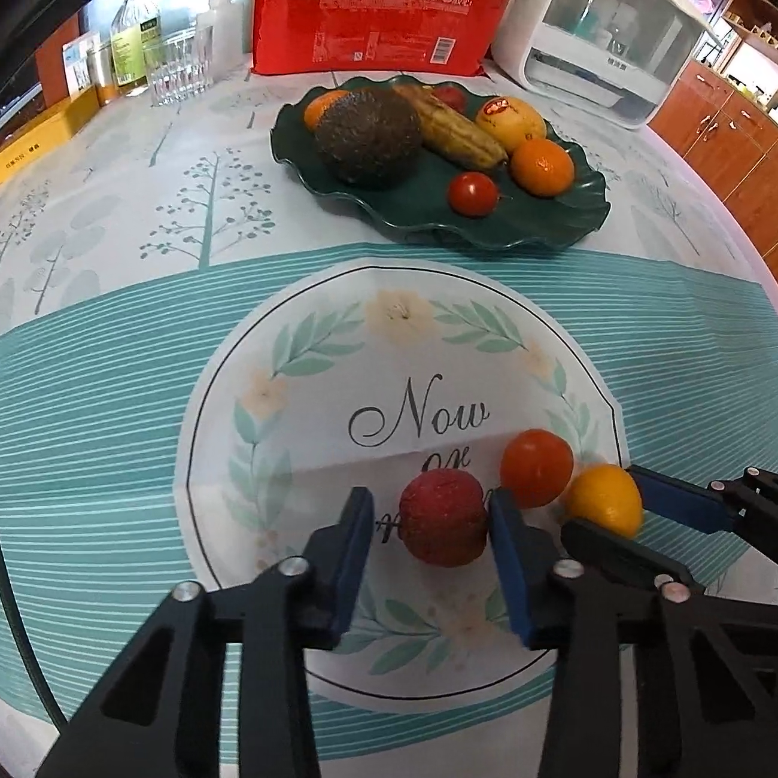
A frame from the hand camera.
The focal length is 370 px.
The span of the red fruit from edge to edge is 0.028 m.
